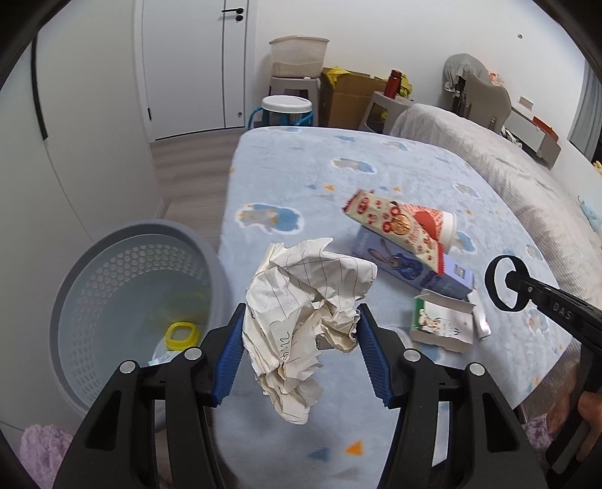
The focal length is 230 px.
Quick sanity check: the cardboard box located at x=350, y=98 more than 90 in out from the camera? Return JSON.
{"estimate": false}
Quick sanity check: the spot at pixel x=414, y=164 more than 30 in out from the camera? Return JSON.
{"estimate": false}
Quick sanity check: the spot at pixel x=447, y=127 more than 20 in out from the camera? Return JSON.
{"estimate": true}
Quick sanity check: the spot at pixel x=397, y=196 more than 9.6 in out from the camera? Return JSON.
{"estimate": true}
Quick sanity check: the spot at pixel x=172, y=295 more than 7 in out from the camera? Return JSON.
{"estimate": true}
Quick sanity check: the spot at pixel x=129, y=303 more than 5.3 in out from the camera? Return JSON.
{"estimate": true}
